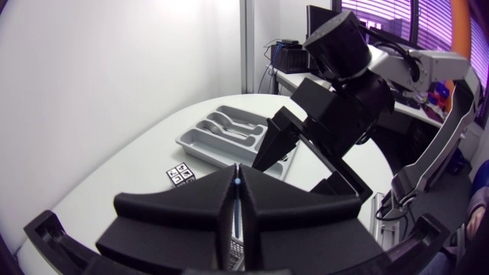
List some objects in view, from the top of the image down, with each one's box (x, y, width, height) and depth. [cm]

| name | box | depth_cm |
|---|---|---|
| gray cutlery tray | [176, 105, 120, 75] | 62.1 |
| black and white cube | [167, 163, 29, 24] | 42.1 |

